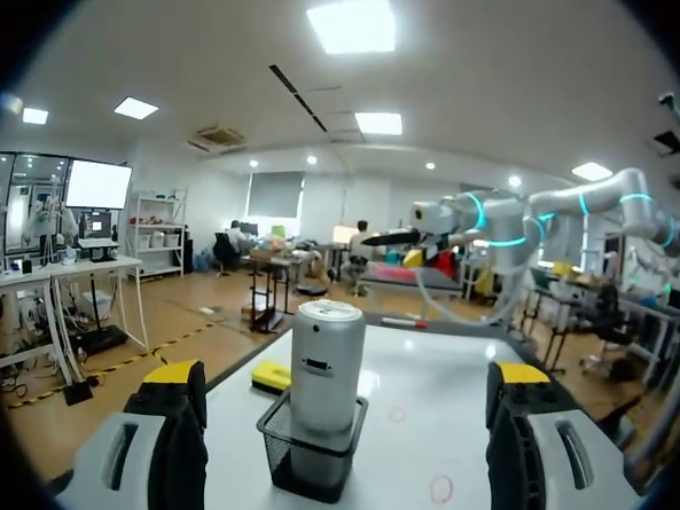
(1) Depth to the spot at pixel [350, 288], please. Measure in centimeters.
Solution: 457 centimeters
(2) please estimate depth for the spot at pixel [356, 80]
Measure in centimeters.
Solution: 207 centimeters
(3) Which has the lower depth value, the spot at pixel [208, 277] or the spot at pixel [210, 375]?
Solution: The spot at pixel [210, 375]
